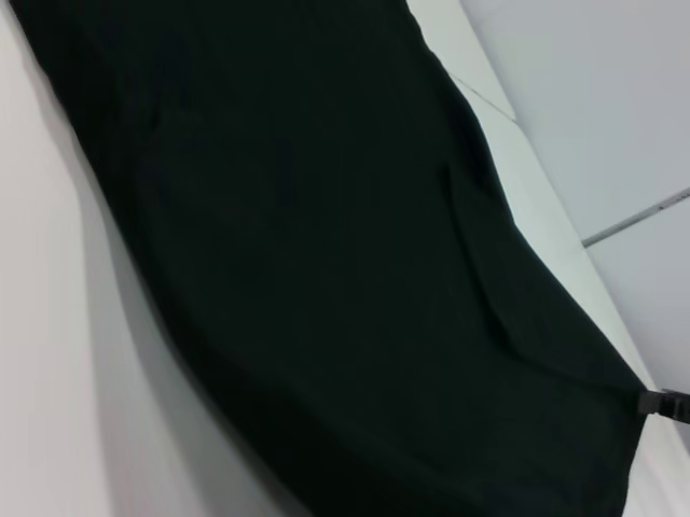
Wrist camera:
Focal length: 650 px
the shirt at (323, 269) range from camera - 30.4 cm.
farther from viewpoint the spot at (150, 147) vs the spot at (622, 219) - The spot at (622, 219).
nearer to lens (the spot at (239, 39) / the spot at (173, 143)) - The spot at (173, 143).
est. distance the spot at (150, 147) to the shirt at (323, 269) - 9.7 cm.
